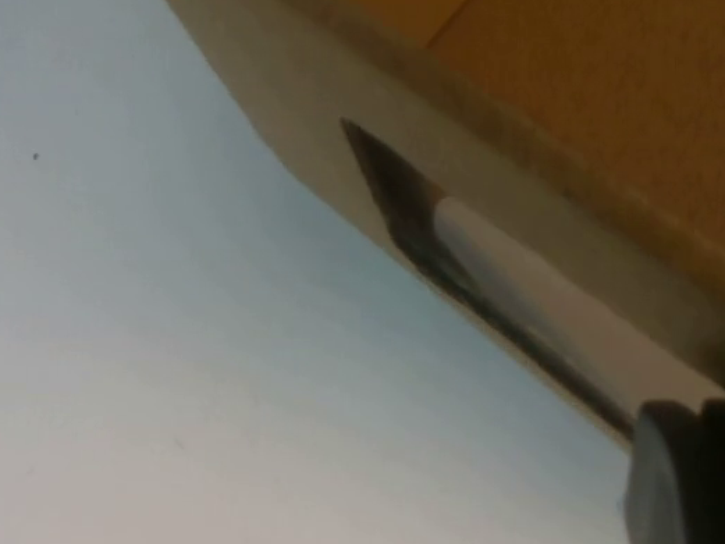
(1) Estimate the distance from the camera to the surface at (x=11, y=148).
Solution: It's 16.8 inches away.
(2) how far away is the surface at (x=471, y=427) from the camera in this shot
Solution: Maybe 13.8 inches.
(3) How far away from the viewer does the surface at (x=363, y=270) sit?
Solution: Roughly 15.1 inches from the viewpoint.
